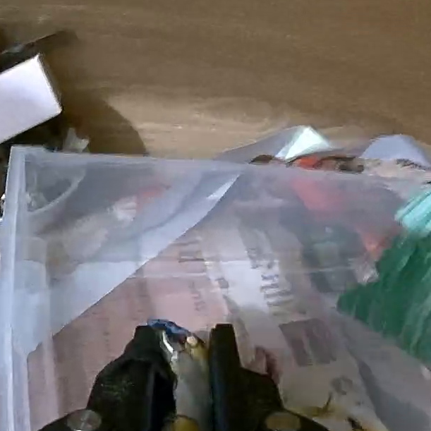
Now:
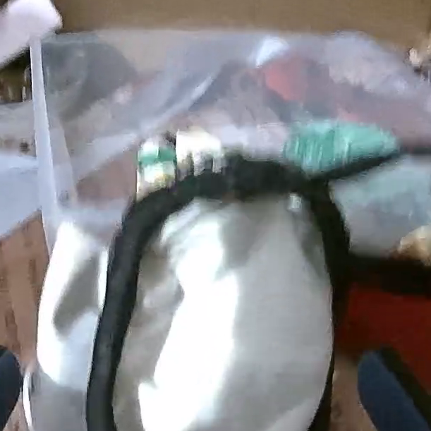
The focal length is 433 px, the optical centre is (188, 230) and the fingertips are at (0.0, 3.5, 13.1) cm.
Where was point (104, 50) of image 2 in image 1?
[106, 170]
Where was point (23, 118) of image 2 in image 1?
out of view
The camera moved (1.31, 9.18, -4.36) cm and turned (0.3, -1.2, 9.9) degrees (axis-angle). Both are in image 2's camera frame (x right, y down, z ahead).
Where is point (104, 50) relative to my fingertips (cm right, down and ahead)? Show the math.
Match in image 1: (106, 170)
Lens distortion: too large to triangulate
Estimated depth ≈ 24.9 cm
Right of the camera ≈ -5.2 cm
Down from the camera ≈ -11.2 cm
From the fingertips = (right, down, depth) - fingertips = (-5.2, -11.2, 24.9) - (0.0, 3.5, 13.1) = (-5.2, -14.7, 11.8) cm
Would the fingertips close on that exact spot? no
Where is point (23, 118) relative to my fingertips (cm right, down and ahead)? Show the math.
Match in image 1: out of view, so can't triangulate
Estimated depth ≈ 26.6 cm
Right of the camera ≈ -10.9 cm
Down from the camera ≈ -7.4 cm
From the fingertips = (right, down, depth) - fingertips = (-10.9, -7.4, 26.6) - (0.0, 3.5, 13.1) = (-10.9, -10.9, 13.5) cm
Would the fingertips close on that exact spot? no
